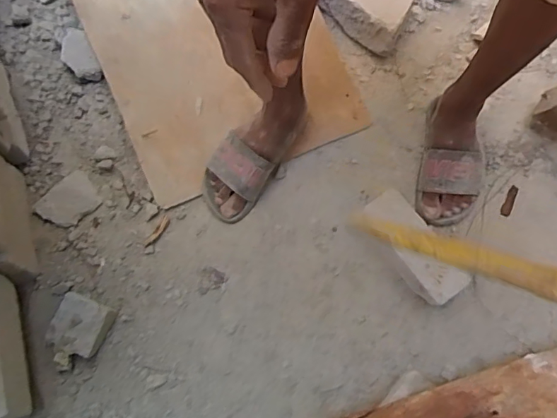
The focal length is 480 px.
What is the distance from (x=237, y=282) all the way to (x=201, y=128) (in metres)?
0.30

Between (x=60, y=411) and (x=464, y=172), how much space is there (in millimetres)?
770

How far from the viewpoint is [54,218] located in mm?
816

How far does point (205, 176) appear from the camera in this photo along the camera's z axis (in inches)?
34.19

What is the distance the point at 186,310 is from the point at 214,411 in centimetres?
16.5

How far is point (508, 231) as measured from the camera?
2.856 feet

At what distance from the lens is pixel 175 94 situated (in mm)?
912

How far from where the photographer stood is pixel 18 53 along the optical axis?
96.9cm

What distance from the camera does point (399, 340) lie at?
0.80 m

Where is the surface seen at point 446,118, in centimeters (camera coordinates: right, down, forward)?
(29.9, -16.2, 84.6)

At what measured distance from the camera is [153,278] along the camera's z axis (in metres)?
0.81

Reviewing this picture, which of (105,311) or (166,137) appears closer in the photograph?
(105,311)

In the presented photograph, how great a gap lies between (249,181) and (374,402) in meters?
0.42

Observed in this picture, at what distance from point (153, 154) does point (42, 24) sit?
1.356 ft

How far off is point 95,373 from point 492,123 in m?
0.87

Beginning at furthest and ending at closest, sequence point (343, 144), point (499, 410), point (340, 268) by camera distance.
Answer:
point (343, 144) → point (340, 268) → point (499, 410)

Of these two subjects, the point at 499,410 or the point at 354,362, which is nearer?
the point at 499,410

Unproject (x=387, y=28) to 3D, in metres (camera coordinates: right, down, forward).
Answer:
(0.215, -0.355, 0.935)

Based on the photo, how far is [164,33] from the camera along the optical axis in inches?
37.31

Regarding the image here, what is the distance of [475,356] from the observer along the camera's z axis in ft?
2.56

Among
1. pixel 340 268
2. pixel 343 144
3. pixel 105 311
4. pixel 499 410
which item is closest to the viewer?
pixel 499 410

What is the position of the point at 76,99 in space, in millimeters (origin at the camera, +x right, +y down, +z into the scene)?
(-396, -216, 935)
